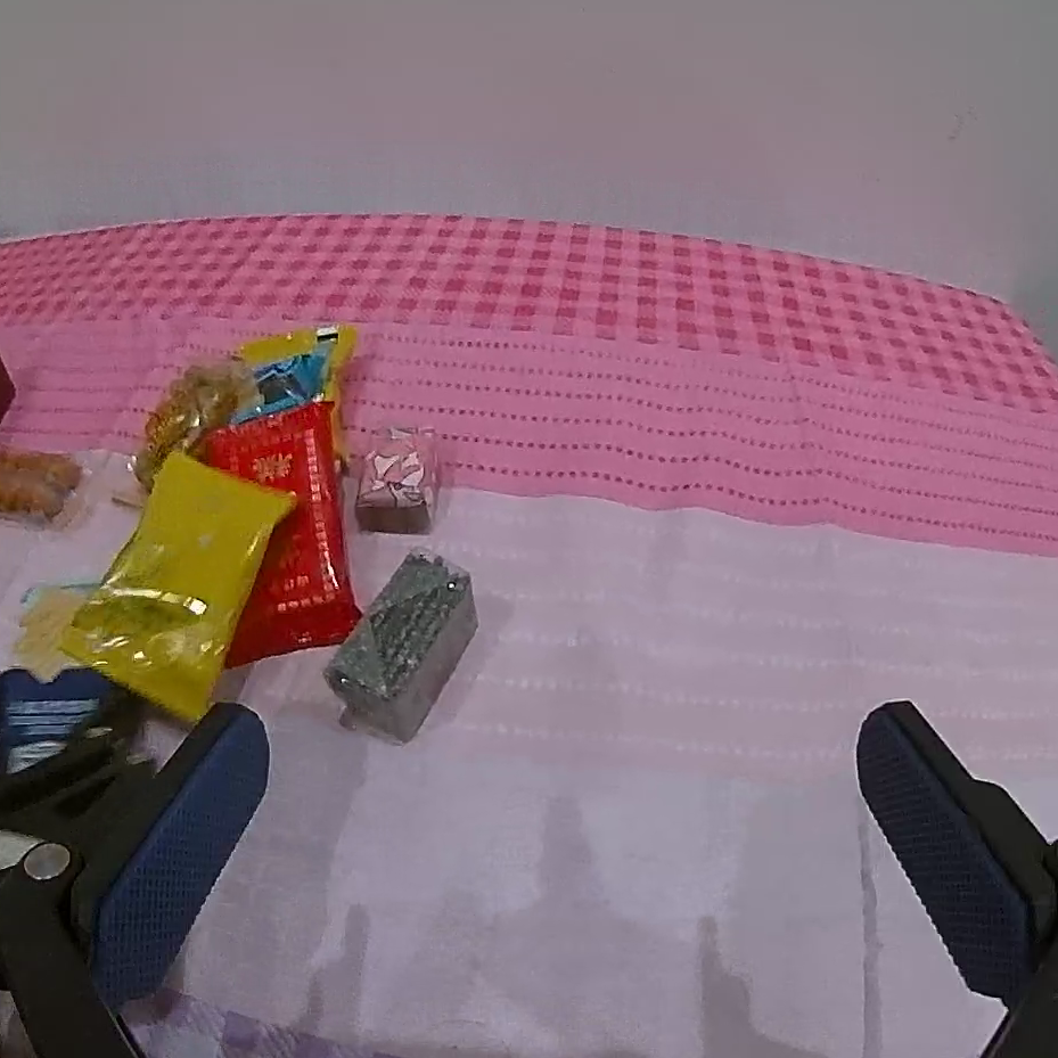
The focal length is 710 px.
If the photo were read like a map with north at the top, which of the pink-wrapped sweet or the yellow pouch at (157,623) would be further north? the pink-wrapped sweet
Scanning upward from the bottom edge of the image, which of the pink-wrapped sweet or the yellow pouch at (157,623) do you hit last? the pink-wrapped sweet
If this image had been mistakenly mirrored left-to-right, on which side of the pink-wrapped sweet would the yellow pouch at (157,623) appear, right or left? right
